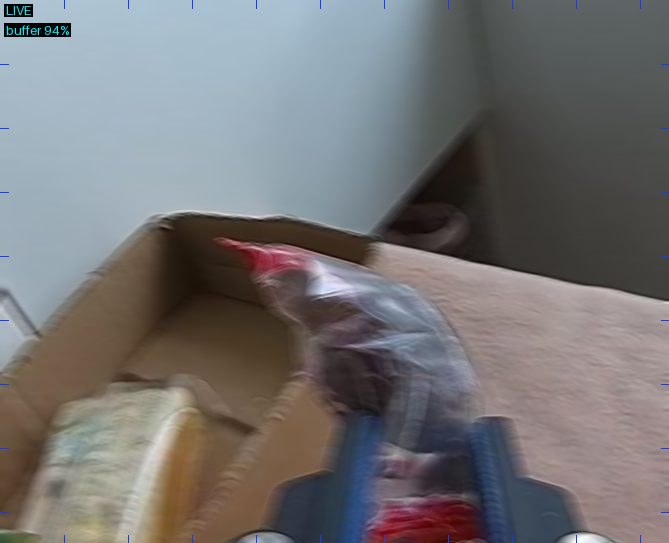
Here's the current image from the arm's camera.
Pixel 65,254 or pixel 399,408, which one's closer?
Pixel 399,408.
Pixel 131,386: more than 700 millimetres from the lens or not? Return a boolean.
False
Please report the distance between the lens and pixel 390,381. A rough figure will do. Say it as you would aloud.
One hundred twenty millimetres.
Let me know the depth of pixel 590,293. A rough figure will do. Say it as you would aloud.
Three hundred six millimetres.
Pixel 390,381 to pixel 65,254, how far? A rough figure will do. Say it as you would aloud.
Three hundred ten millimetres.
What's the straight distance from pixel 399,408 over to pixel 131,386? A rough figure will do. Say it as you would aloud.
Two hundred fifteen millimetres.
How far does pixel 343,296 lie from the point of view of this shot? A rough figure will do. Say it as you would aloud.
One hundred thirty-four millimetres.
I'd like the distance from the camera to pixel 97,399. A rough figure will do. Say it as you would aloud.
Two hundred ninety-eight millimetres.
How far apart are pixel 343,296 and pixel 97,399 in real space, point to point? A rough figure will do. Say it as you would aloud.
Two hundred seventeen millimetres.
